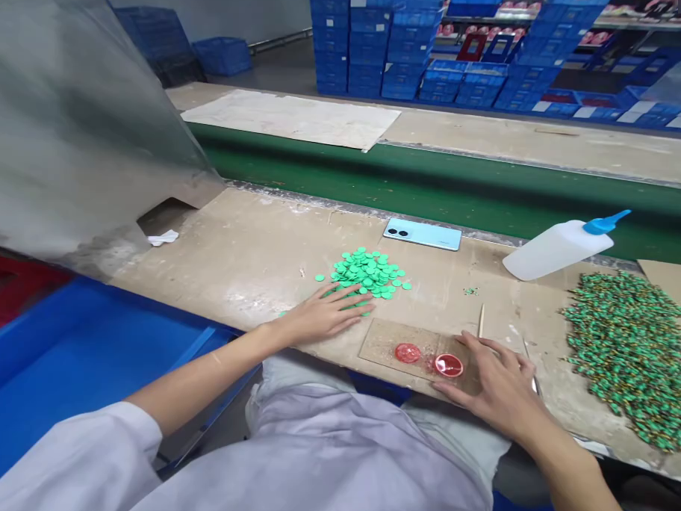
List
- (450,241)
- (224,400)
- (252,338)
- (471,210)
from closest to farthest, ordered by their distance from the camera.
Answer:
(252,338) → (450,241) → (471,210) → (224,400)

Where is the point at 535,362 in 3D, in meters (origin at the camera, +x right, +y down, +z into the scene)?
(0.307, 0.223, 0.357)

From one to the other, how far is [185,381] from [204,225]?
1.420 ft

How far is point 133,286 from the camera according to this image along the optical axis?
0.47 meters

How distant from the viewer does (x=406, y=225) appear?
1.753 feet

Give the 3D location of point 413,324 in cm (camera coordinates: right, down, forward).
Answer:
(12.5, 15.7, 39.6)

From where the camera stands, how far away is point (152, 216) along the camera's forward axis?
58.2 centimetres

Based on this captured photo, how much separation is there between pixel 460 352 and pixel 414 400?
280 millimetres

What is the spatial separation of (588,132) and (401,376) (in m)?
1.27

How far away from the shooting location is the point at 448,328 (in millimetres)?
388

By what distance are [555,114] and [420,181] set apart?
9.687 feet

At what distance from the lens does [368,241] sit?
517mm

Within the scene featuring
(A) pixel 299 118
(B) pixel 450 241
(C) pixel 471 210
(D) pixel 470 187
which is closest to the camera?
(B) pixel 450 241

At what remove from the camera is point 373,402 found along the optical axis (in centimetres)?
44.5

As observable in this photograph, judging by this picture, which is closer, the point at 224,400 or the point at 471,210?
the point at 471,210

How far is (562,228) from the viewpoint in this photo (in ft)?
1.15

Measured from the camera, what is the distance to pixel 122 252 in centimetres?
48.6

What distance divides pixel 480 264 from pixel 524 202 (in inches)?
11.97

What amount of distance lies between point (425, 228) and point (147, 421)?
0.58 m

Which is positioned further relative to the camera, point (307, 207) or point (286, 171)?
point (286, 171)

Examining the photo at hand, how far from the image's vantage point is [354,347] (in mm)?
380

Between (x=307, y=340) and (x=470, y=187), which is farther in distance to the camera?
(x=470, y=187)

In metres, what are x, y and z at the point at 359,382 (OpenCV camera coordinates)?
(0.046, 0.405, 0.554)
